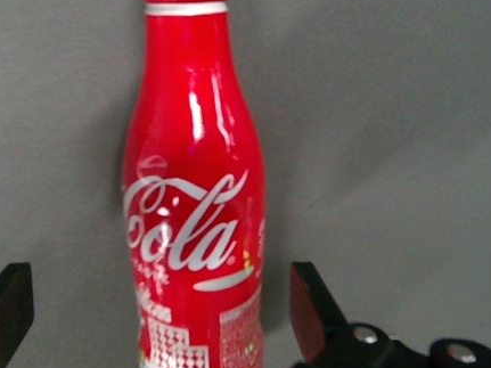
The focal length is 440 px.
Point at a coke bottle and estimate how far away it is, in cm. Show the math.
Position in the image: (193, 158)
Endpoints: (123, 165), (262, 165)
Apparent size = 262 - 123 = 139 px
True size ≈ 4.5 cm
Distance = focal length · true size / apparent size = 440 · 4.5 / 139 = 14.2 cm
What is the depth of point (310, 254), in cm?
18.9
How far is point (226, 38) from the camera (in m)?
0.136
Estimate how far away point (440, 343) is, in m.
0.092
